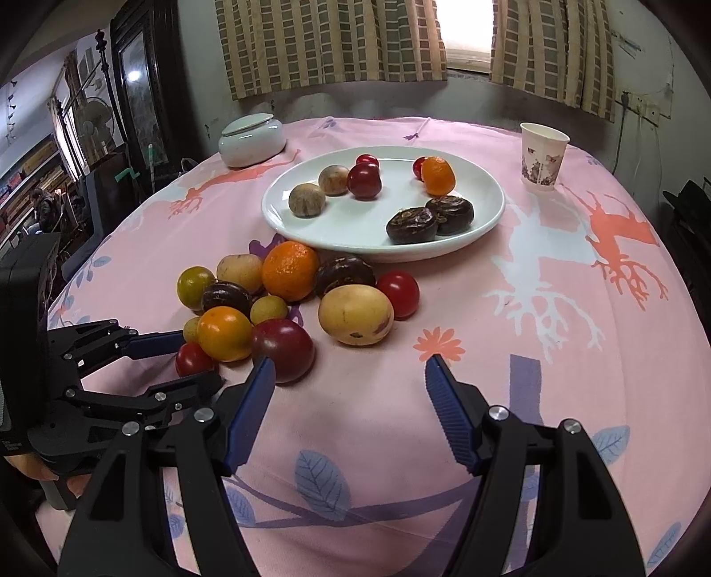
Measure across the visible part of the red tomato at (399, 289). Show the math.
Physical size ≈ 3.2 cm
Edge pixels: (389, 272), (413, 312)
Size in pixels = √((413 - 389)² + (312 - 272)²) = 47 px
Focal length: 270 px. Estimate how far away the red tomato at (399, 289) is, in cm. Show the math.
Distance = focal length · physical size / size in pixels = 270 · 3.2 / 47 = 18.4 cm
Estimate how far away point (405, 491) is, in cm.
11.3
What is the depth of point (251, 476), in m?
0.124
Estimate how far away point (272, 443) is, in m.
0.139
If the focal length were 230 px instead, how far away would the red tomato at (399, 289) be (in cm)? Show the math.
Distance = focal length · physical size / size in pixels = 230 · 3.2 / 47 = 15.7 cm
